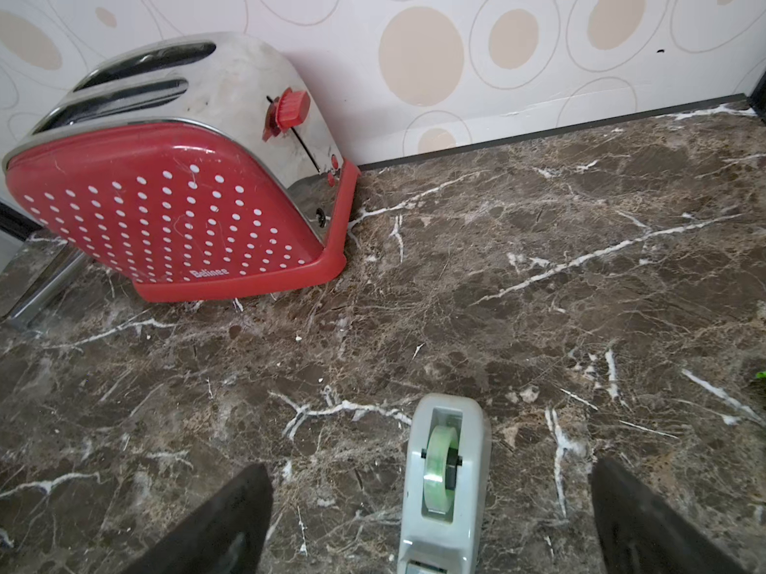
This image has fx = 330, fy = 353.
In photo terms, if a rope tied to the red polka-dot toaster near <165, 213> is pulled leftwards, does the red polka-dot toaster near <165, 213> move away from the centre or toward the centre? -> away from the centre
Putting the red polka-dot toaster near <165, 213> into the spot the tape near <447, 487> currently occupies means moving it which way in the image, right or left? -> right
